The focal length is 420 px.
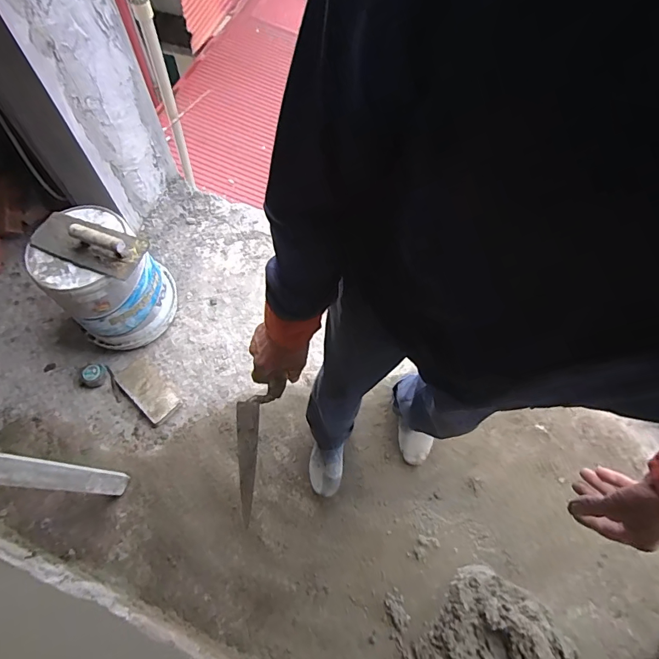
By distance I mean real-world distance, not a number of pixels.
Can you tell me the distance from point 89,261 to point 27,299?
21.43 inches

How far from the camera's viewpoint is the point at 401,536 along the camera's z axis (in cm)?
115.0

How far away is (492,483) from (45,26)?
62.20 inches

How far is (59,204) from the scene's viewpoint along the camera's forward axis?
146.3cm

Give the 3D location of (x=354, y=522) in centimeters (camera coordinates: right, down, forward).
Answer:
(6.1, 50.7, 115.0)

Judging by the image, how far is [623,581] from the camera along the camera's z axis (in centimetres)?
113.1

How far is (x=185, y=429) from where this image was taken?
47.74 inches

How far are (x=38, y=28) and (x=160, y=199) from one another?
662 millimetres

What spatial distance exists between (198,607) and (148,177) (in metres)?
1.293

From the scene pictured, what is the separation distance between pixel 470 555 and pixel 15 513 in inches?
47.49

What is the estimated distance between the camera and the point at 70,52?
0.946m

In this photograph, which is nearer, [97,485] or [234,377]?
[97,485]

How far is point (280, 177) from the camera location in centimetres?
34.1

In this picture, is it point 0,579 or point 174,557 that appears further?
point 174,557

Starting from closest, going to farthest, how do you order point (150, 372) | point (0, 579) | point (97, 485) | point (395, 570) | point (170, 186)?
point (0, 579), point (97, 485), point (395, 570), point (150, 372), point (170, 186)

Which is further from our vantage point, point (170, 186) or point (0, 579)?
point (170, 186)

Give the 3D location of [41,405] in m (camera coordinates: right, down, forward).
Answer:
(-0.861, 0.225, 1.218)

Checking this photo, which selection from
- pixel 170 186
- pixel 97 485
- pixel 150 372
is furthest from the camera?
pixel 170 186

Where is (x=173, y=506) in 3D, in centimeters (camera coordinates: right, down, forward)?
(-42.5, 47.8, 114.5)

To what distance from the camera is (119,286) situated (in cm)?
102.0

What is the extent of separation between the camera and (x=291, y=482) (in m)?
1.179

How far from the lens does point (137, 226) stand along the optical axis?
144.5 centimetres

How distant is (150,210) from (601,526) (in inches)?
59.71
